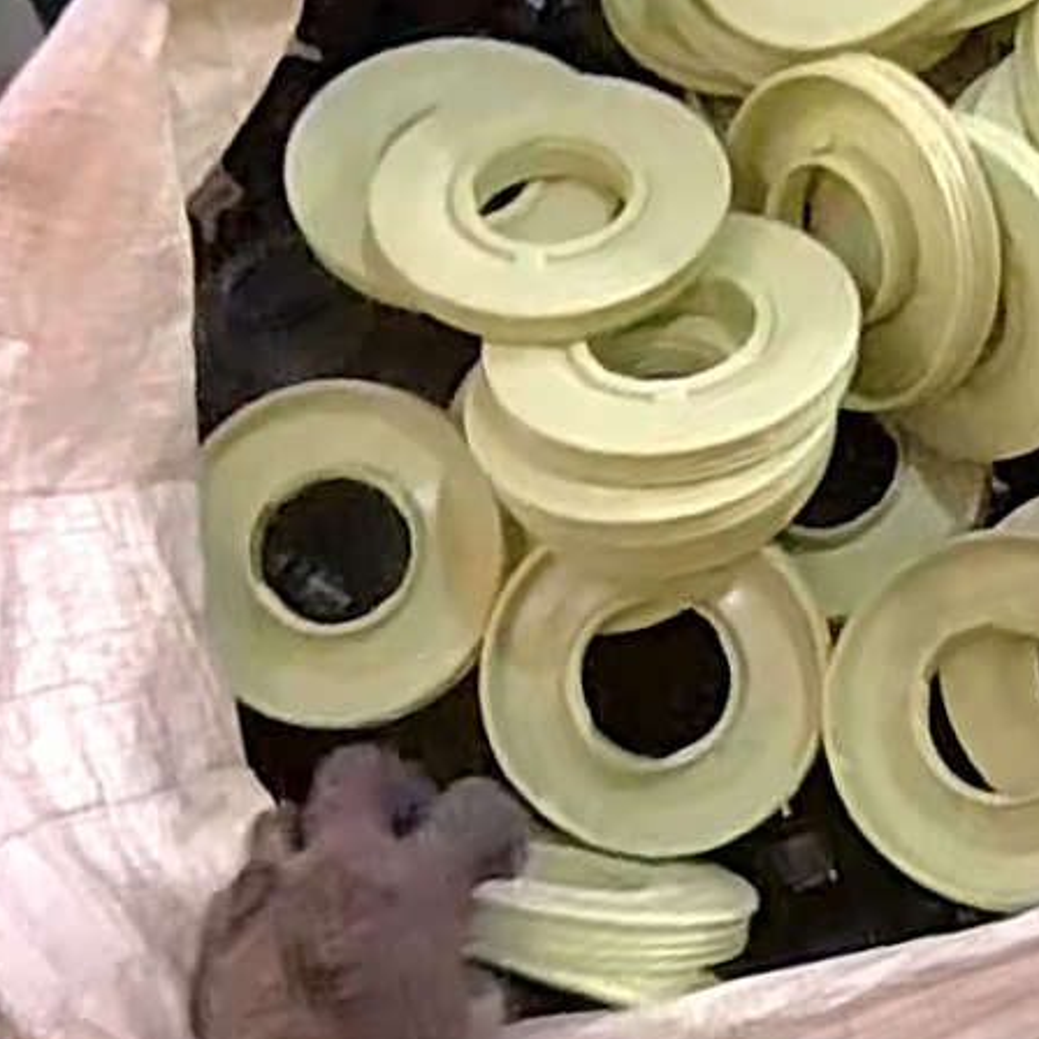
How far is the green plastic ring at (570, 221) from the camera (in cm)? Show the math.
Opposite edges: (367, 205), (730, 205)
Actual size ≈ 13.6 cm
Size in the image = 730 - 367 = 363 px
Focal length ≈ 1590 px
Depth = focal length · actual size / size in the image = 1590 · 13.6 / 363 = 59.6 cm
